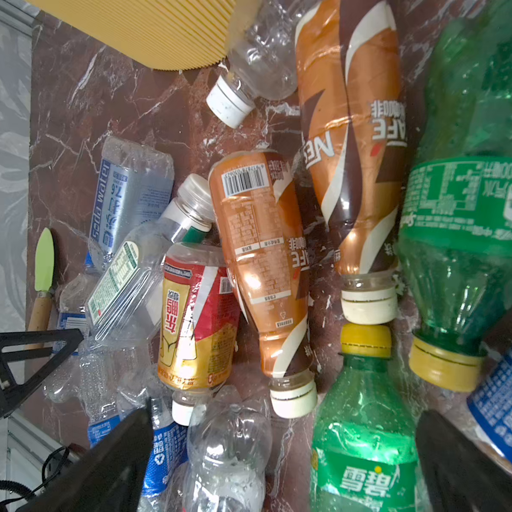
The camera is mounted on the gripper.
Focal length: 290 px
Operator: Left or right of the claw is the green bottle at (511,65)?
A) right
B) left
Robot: A
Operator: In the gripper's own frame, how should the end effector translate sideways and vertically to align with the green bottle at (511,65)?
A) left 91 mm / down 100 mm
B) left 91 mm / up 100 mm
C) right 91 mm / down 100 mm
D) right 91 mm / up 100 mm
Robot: D
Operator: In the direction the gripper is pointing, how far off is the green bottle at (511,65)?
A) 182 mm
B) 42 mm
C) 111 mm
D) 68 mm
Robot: D
